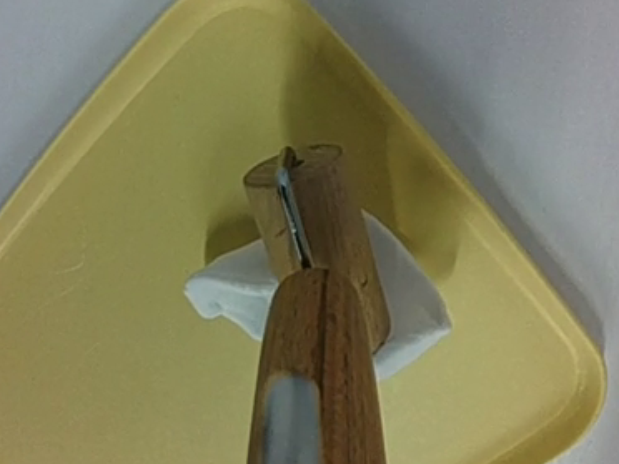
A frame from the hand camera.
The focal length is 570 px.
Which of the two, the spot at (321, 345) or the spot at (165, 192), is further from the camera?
the spot at (165, 192)

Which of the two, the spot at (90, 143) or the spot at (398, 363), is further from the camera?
the spot at (90, 143)

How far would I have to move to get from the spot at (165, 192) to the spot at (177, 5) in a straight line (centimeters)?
7 cm

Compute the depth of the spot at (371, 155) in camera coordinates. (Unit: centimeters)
20 cm

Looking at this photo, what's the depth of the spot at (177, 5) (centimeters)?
19 cm

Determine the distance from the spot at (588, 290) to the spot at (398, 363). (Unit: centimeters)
8 cm

